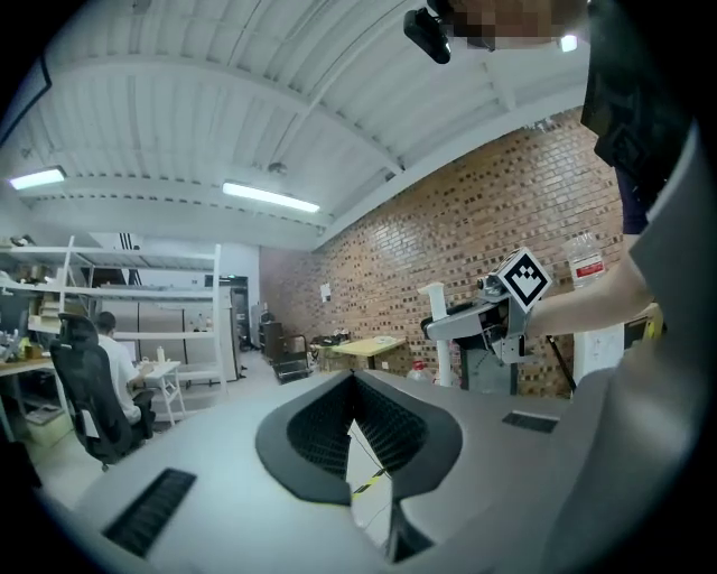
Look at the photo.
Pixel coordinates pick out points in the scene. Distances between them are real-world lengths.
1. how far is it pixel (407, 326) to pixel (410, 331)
2.5in
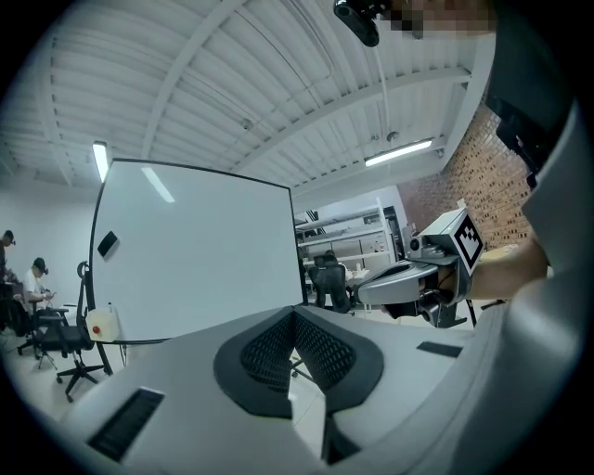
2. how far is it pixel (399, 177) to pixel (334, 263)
102.1in
